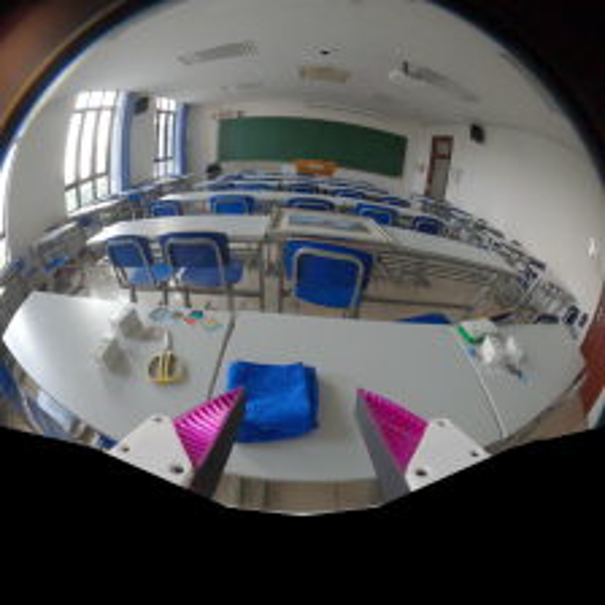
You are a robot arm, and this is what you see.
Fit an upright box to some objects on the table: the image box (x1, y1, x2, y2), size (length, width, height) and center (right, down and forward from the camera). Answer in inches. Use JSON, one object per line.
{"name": "blue folded towel", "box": [227, 362, 319, 443], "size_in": [6.1, 5.6, 2.0], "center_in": [-1.9, 6.3, 14.4]}

